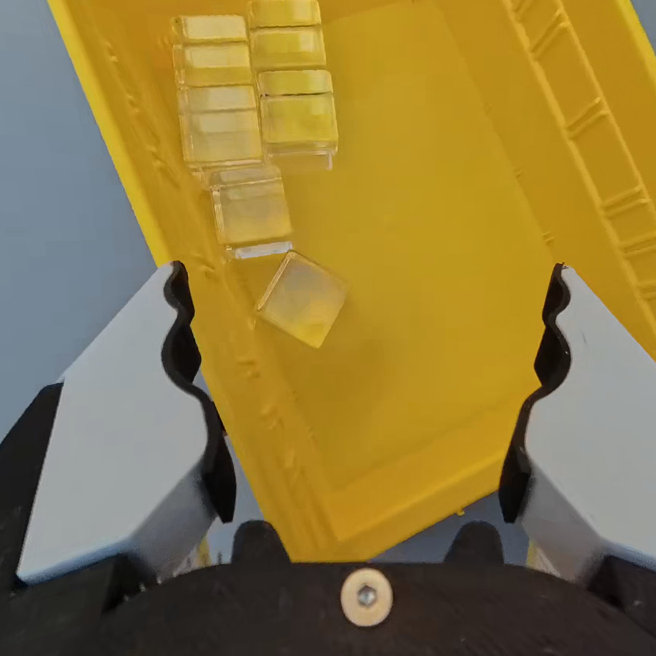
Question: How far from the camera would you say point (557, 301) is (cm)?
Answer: Approx. 11.4 cm

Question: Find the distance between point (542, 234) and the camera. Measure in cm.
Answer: Approx. 25.8 cm

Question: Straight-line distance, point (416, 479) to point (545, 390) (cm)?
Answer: Approx. 15.1 cm

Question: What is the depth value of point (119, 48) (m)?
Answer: Approx. 0.191 m

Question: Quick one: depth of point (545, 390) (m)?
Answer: Approx. 0.088 m

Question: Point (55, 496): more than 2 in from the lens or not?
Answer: Yep

